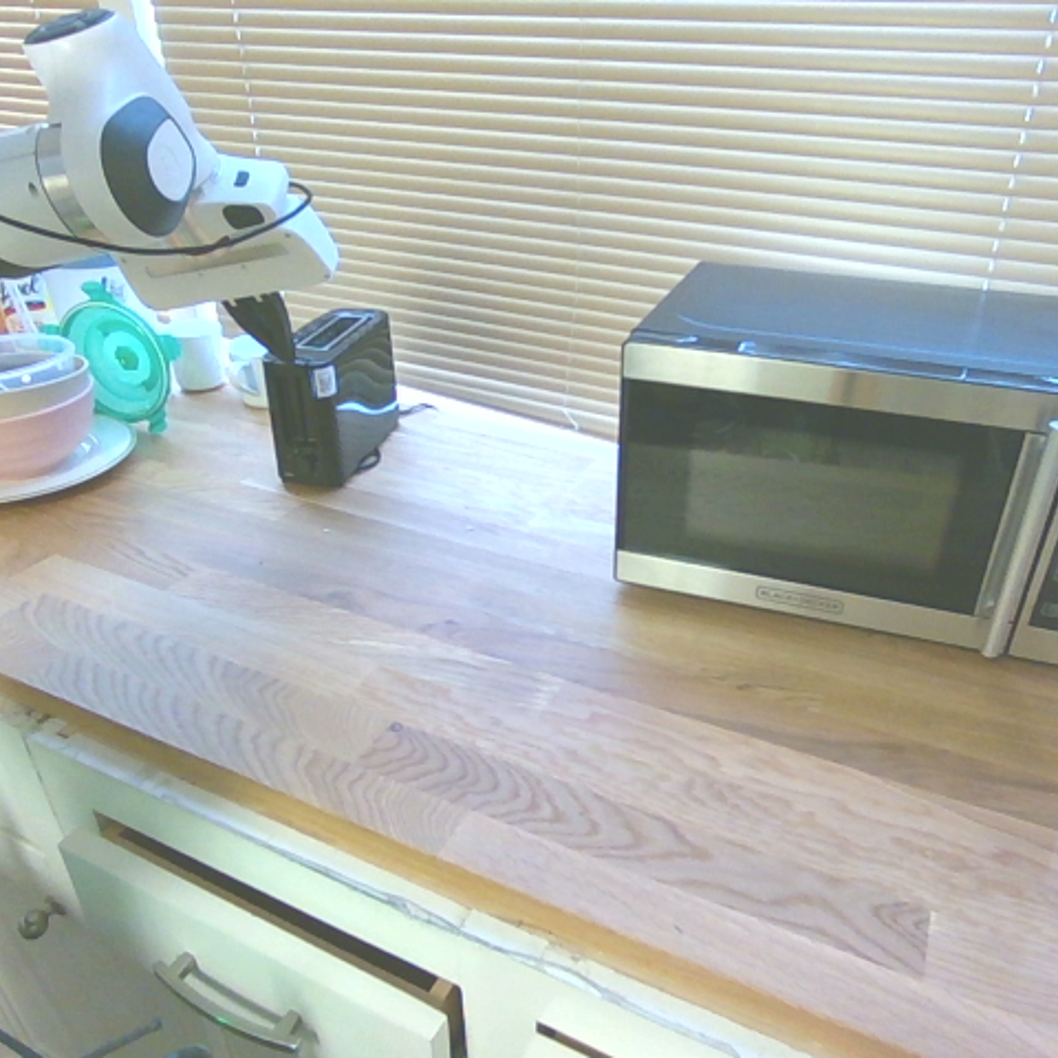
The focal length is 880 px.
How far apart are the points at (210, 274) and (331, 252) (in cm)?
11.5
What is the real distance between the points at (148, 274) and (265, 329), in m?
0.112
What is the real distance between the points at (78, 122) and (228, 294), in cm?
23.1
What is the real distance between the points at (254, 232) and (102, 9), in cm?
18.3
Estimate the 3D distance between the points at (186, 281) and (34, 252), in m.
0.175
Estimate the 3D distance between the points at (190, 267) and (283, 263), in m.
0.087
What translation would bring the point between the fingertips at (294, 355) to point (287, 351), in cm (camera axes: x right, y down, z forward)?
0.0, 0.0, -2.1
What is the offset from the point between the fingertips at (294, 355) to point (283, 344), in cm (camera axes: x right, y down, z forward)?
-0.2, -0.5, -2.9
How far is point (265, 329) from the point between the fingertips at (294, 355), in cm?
5.1
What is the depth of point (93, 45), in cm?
62.0
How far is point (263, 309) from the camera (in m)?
0.849
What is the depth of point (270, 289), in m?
0.833
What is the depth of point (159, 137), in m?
0.634
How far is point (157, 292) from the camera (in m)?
0.823
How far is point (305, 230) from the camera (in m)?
0.765
